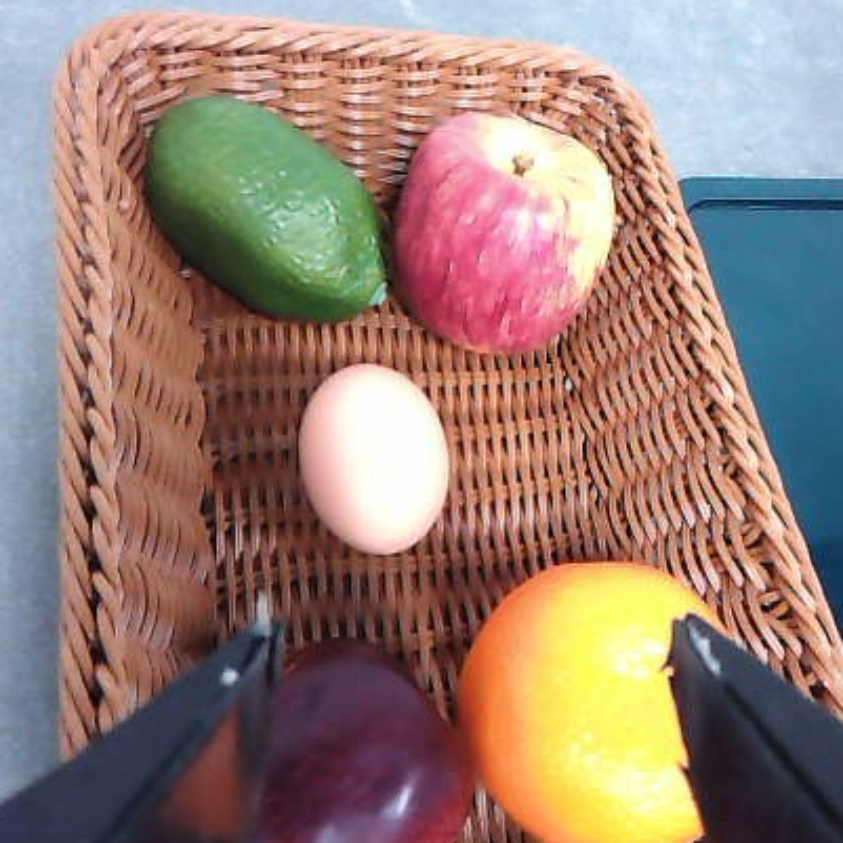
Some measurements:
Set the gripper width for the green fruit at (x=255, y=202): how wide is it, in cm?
I'd say 5.5 centimeters.
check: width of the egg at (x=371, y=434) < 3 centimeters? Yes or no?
no
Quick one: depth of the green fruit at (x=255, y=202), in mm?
About 285 millimeters from the camera.
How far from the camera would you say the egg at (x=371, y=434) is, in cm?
It's 27.3 centimeters away.
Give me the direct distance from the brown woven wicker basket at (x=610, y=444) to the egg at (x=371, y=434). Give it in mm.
Straight line: 93 millimeters.
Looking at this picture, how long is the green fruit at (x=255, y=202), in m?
Maybe 0.084 meters.
